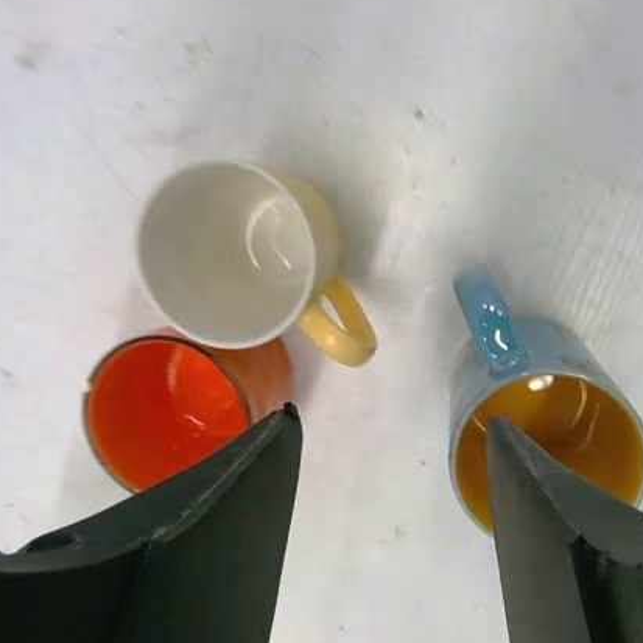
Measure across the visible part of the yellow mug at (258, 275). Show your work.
True size ≈ 7.5 cm
Opposite edges: (249, 345), (273, 168)
Size in the image = √((273 - 249)² + (345 - 168)²) = 179 px
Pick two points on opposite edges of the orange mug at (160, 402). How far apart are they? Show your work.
True size ≈ 11.2 cm
Opposite edges: (89, 438), (281, 342)
Size in the image = √((281 - 89)² + (438 - 342)²) = 215 px
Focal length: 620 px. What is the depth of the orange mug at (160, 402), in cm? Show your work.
Depth = focal length × true size / size in the image = 620 × 11.2 / 215 = 32.3 cm
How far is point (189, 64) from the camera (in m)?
0.336
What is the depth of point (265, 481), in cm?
11.9
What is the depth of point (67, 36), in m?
0.337
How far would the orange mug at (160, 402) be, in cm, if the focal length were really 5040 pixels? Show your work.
Depth = focal length × true size / size in the image = 5040 × 11.2 / 215 = 262.5 cm
